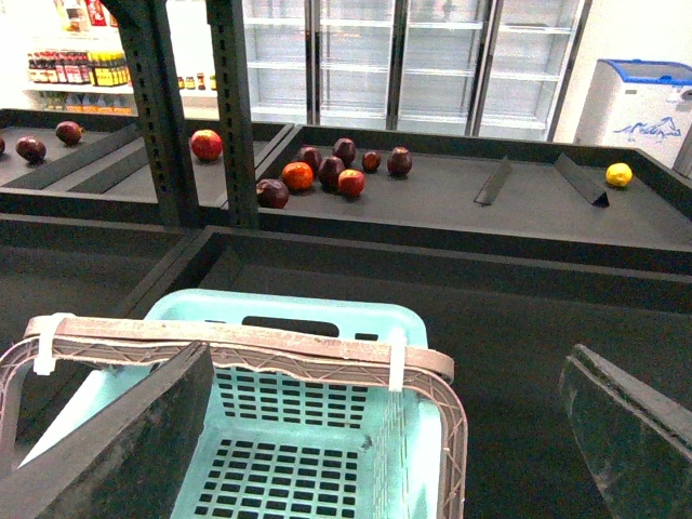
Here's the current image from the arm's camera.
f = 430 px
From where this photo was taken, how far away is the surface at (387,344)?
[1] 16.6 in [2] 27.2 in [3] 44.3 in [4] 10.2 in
4
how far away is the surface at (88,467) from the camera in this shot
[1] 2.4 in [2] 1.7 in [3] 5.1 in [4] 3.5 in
1
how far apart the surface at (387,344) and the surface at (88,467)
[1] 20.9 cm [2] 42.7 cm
1
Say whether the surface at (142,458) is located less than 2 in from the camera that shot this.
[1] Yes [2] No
2
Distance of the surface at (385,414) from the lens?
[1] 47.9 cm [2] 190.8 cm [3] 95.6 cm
1
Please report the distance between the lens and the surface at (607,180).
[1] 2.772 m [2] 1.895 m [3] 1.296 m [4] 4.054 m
3
